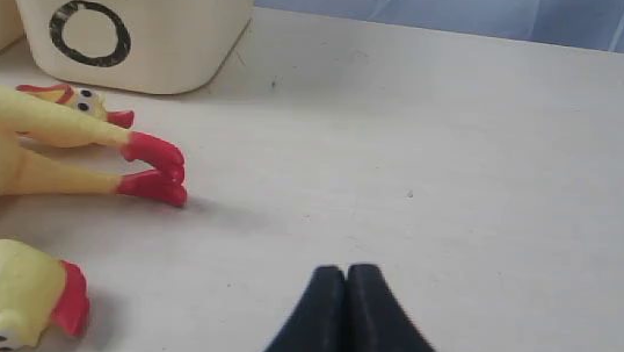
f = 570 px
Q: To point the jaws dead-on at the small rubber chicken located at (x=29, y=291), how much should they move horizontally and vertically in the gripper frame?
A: 15.0cm to the left and 8.7cm down.
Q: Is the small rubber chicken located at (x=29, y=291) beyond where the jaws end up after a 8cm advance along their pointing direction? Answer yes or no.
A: Yes.
